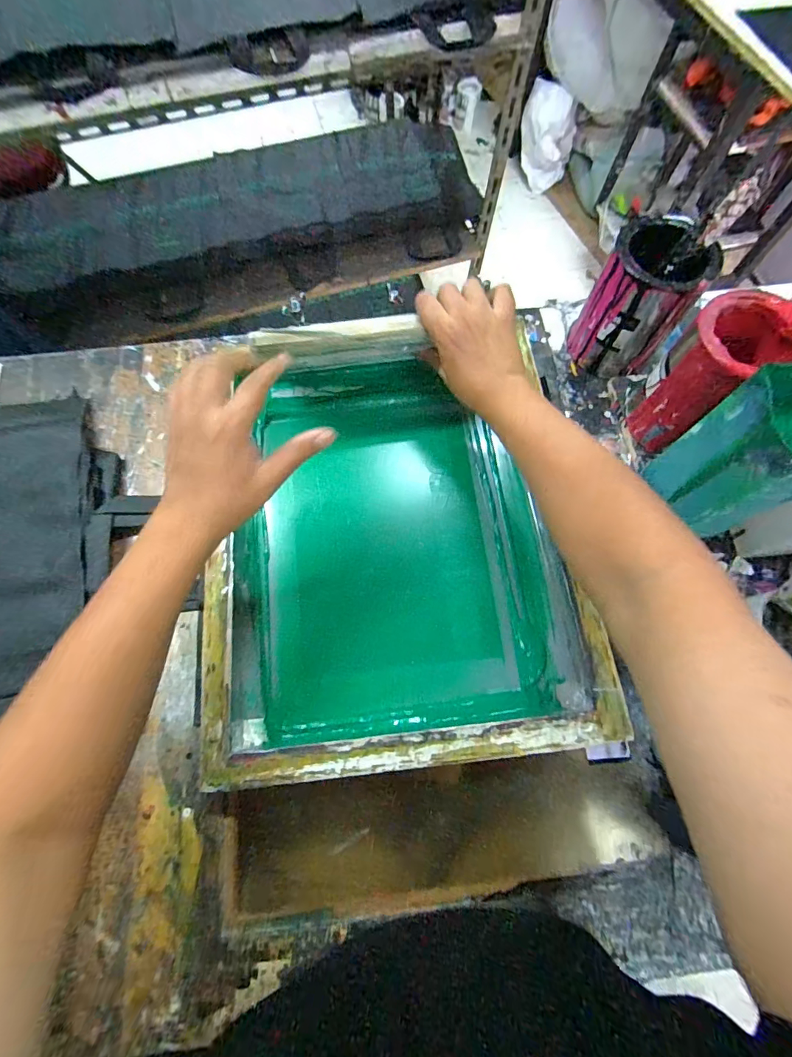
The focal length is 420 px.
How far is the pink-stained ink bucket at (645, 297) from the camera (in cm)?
49.9
